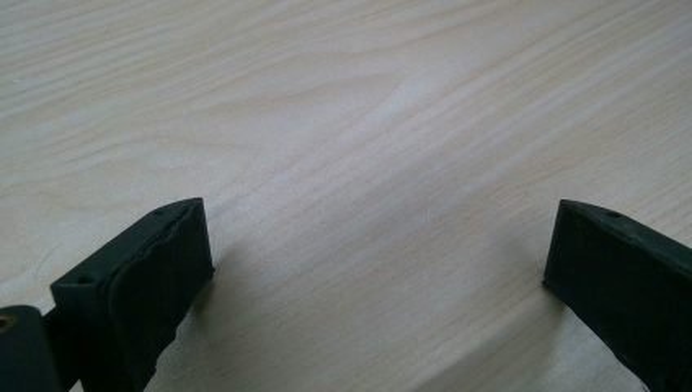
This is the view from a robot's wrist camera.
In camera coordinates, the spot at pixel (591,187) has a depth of 113 mm.
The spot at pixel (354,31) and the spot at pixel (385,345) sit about 116 mm from each other.
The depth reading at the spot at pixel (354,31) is 141 mm.
